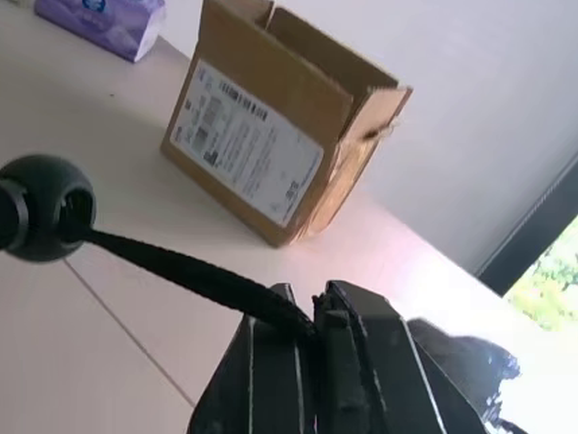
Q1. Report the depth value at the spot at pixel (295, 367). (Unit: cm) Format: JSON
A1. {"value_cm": 6.8}

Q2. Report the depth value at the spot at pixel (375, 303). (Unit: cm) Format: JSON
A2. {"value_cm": 8.0}

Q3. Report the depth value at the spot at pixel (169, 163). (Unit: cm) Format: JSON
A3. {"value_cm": 39.6}

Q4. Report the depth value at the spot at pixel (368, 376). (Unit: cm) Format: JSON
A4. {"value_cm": 6.5}

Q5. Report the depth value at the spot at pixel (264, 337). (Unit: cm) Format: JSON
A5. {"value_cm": 7.3}

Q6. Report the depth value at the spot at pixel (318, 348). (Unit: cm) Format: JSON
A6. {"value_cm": 7.4}

